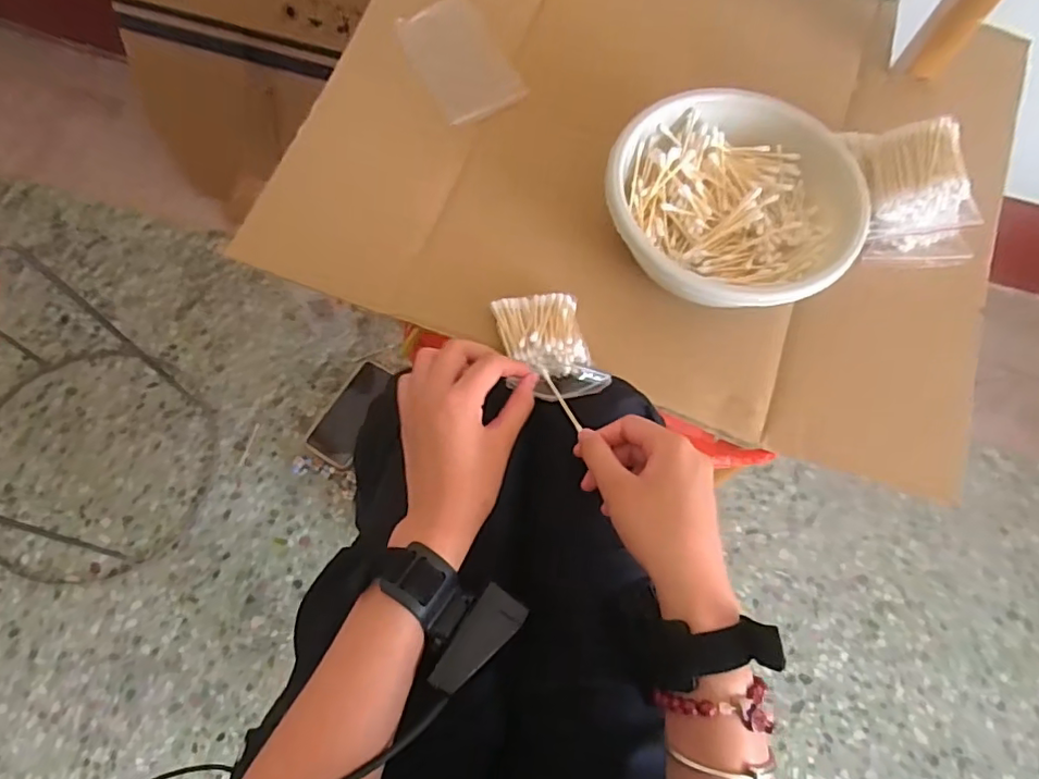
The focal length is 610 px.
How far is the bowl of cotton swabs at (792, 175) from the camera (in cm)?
49.8
